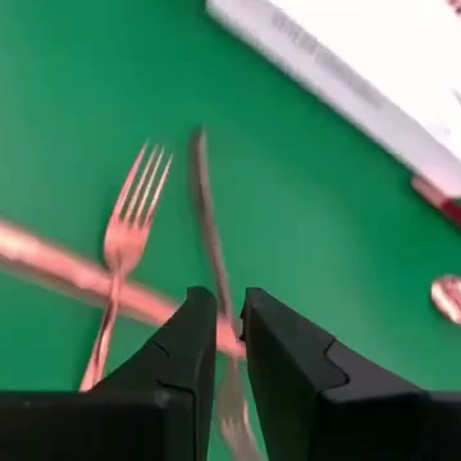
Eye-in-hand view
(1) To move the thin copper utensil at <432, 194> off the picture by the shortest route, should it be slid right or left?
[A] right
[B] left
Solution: [A] right
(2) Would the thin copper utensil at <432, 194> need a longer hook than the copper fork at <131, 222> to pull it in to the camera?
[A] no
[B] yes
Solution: [B] yes
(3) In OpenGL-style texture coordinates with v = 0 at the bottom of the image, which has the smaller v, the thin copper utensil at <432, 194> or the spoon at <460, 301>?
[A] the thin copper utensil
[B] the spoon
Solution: [B] the spoon
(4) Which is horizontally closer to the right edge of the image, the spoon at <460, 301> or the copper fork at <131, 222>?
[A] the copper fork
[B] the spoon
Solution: [B] the spoon
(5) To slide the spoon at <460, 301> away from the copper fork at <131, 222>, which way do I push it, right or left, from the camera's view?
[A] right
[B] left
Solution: [A] right
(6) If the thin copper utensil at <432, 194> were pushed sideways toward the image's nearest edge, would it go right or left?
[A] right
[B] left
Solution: [A] right
